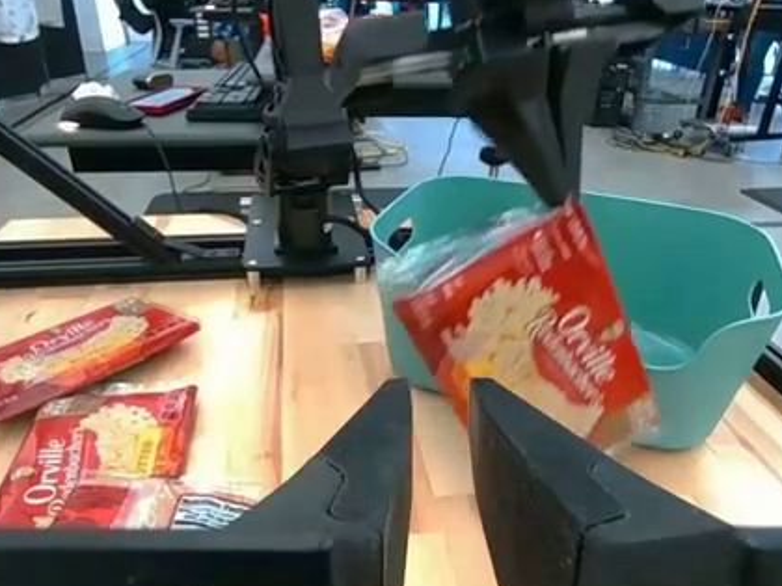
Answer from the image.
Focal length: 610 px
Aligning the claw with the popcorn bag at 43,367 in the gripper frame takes 26.4 centimetres left and 14.8 centimetres down.
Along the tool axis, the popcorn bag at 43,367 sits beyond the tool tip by 29.9 centimetres.
